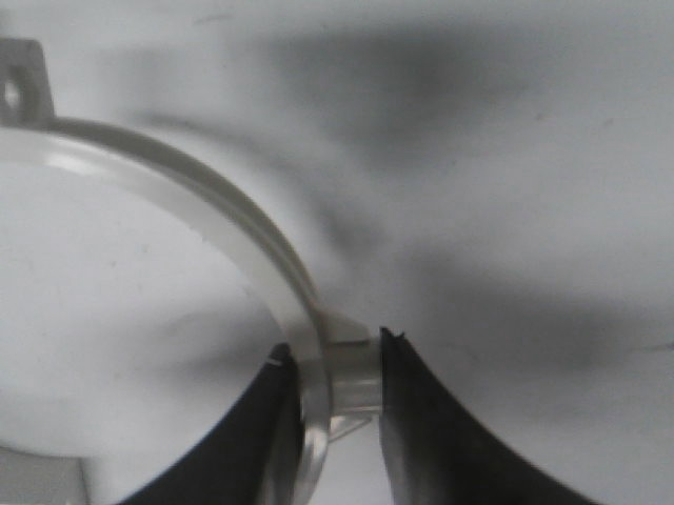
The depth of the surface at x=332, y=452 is 17.2 centimetres.
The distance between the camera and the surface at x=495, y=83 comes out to 15.0 centimetres.
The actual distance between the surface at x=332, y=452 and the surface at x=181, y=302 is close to 7.0 centimetres.
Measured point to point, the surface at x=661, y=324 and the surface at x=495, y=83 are 9.5 centimetres apart.
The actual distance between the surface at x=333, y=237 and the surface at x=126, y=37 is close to 8.0 centimetres.
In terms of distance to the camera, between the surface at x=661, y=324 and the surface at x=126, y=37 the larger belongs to the surface at x=661, y=324.
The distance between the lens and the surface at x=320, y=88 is 14.8 centimetres.
